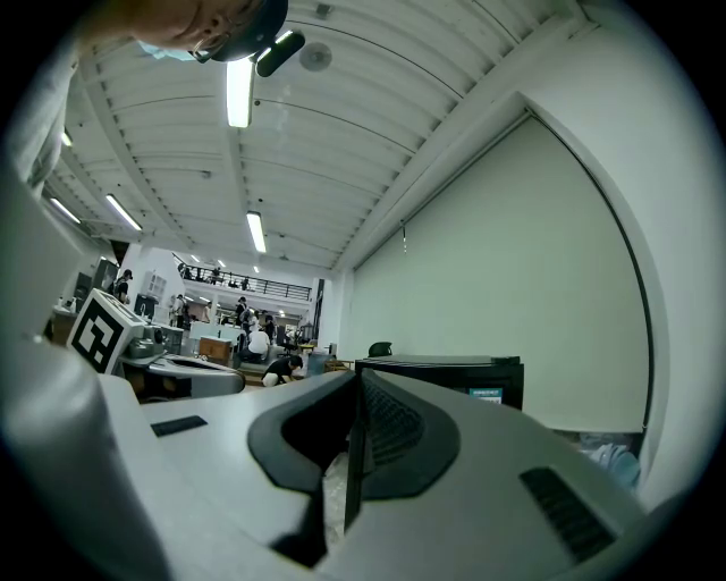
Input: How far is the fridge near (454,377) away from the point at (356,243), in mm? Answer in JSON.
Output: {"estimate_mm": 2779}
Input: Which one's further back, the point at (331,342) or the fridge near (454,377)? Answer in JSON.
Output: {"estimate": "point at (331,342)"}
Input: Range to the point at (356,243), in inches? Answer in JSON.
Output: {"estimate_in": 114.2}
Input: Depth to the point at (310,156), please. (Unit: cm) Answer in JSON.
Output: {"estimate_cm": 157.3}
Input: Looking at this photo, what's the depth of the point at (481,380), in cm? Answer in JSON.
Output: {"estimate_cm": 28.0}
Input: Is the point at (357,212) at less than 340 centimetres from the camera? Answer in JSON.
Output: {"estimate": true}
